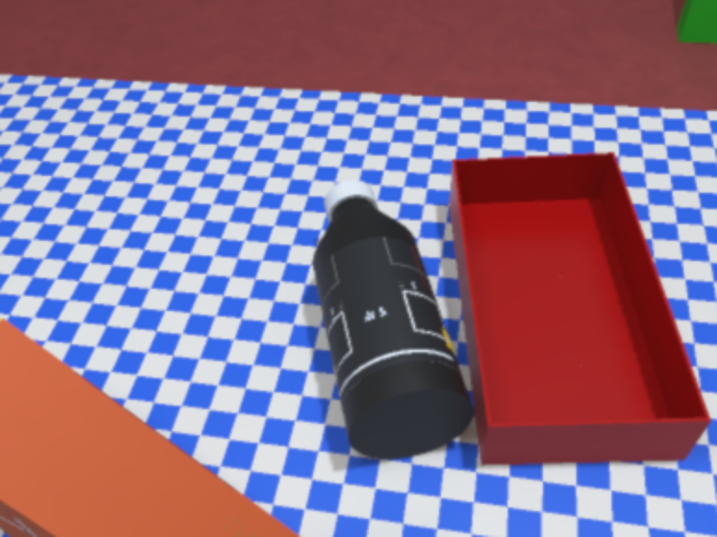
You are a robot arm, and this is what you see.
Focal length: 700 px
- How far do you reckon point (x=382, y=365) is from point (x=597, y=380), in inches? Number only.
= 5
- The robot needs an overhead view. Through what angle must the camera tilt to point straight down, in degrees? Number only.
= 43
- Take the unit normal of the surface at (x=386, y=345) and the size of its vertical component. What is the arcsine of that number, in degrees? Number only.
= 80
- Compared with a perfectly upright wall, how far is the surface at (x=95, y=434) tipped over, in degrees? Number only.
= 52
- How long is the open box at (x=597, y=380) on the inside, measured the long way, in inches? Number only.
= 7
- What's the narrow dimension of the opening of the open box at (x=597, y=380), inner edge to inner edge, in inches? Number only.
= 4
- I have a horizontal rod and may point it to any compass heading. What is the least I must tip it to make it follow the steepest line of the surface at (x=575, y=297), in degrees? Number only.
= 0
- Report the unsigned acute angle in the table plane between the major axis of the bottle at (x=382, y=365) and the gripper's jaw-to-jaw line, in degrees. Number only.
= 80
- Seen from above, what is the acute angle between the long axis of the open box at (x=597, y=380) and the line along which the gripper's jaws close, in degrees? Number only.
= 90
